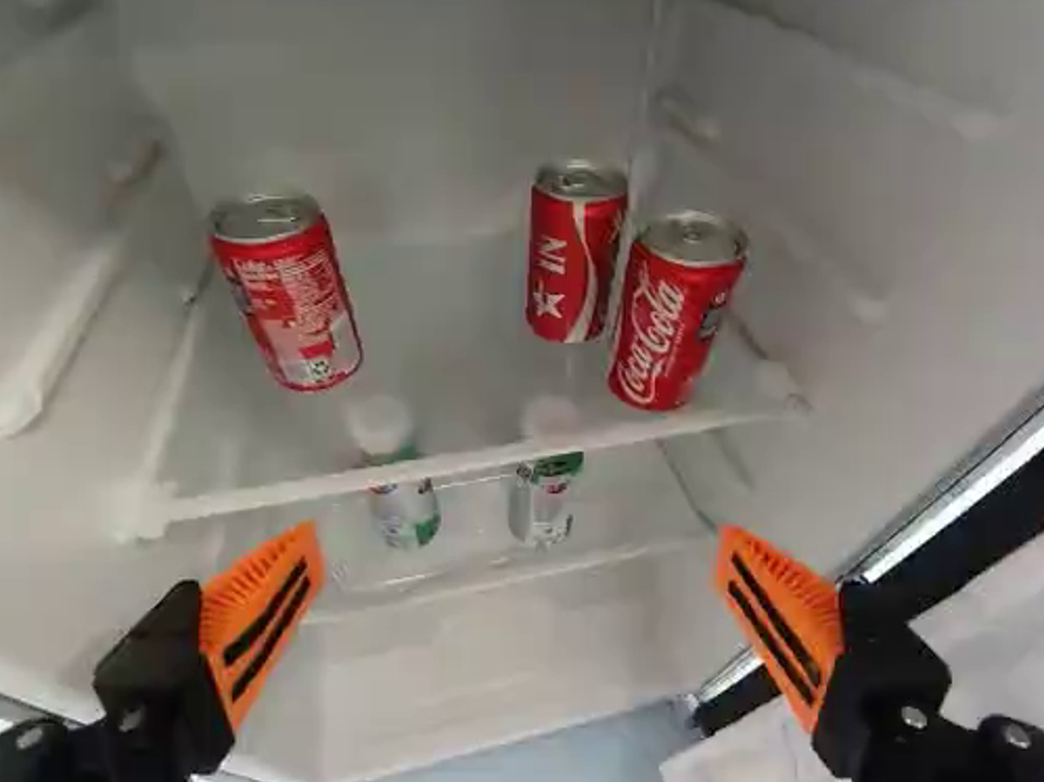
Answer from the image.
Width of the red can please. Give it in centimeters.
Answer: 5.4
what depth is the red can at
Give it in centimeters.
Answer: 25.9
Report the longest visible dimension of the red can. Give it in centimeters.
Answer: 11.0
